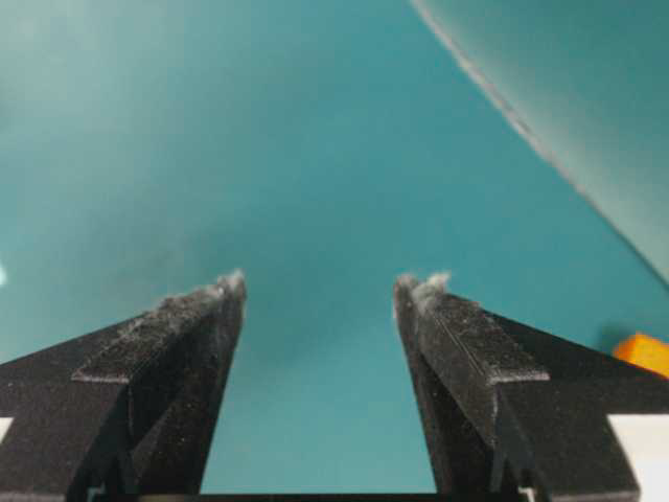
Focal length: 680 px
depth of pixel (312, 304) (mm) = 369
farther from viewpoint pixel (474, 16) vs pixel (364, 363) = pixel (474, 16)
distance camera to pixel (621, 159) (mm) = 391
